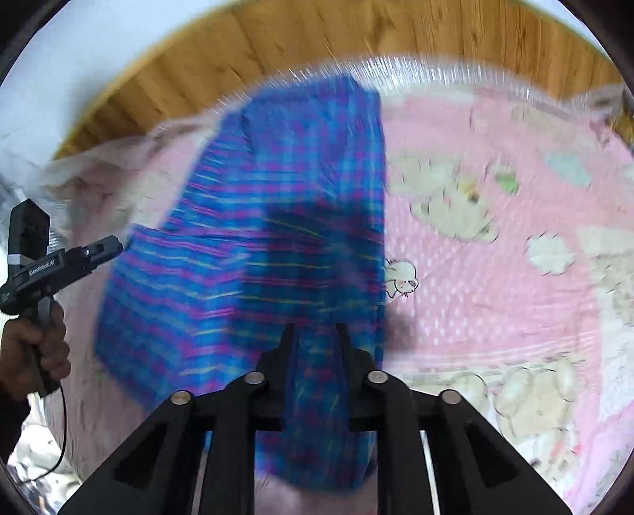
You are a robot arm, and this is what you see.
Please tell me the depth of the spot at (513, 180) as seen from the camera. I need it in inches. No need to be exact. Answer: It's about 7 inches away.
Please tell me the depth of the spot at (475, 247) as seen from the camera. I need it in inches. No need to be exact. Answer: It's about 7 inches away.
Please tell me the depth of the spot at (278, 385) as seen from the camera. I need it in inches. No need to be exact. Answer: It's about 3 inches away.
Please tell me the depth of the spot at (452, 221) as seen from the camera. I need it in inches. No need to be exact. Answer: It's about 7 inches away.
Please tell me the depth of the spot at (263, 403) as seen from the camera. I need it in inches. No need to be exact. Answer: It's about 3 inches away.
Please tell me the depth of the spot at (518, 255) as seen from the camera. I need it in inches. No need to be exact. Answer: It's about 6 inches away.
